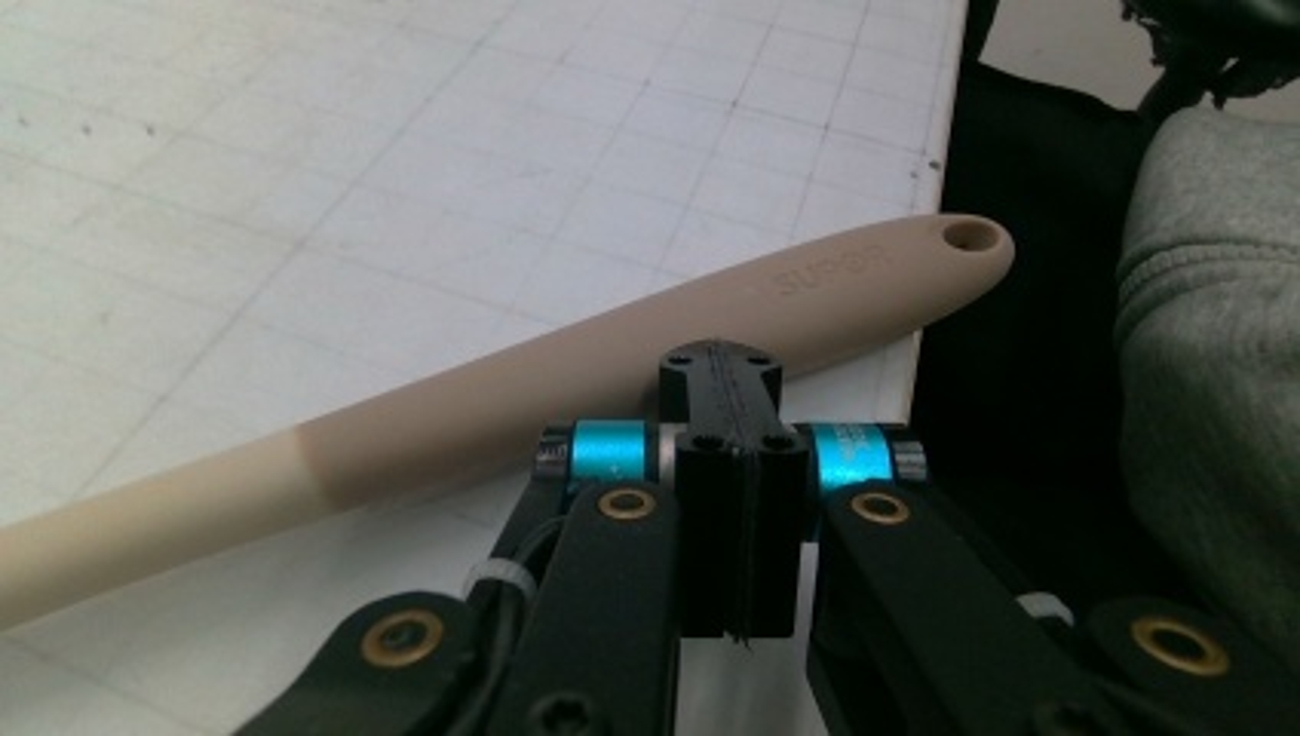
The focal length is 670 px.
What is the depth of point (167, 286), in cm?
13.0
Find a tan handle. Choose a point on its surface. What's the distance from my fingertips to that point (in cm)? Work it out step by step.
Where the fingertips would meet: at (711, 405), depth ~ 11.2 cm
Tan handle: at (838, 295), depth ~ 11.0 cm
Forward = object depth - fingertip depth = 11.0 - 11.2 = -0.2 cm
Right of the fingertips ~ 2.1 cm
Down from the fingertips ~ -1.8 cm
Straight-line distance = sqrt(forward**2 + right**2 + down**2) = sqrt((-0.2)**2 + 2.1**2 + (-1.8)**2) = 2.8 cm
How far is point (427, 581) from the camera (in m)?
0.099
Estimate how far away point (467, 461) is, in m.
0.094
